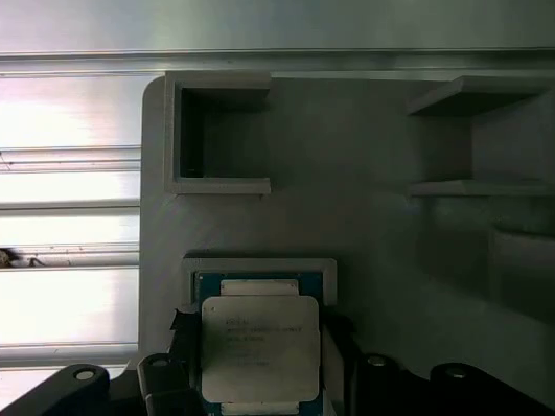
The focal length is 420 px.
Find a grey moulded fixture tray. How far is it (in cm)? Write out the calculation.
Pixel: (504, 148)
Edges: (486, 76), (486, 194)
Size in pixels = 194 - 76 = 118 px
Physical size: about 3.8 cm
Distance = focal length * physical size / size in pixels = 420 * 3.8 / 118 = 13.5 cm
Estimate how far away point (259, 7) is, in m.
0.176
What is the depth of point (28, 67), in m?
0.174
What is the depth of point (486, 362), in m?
0.166
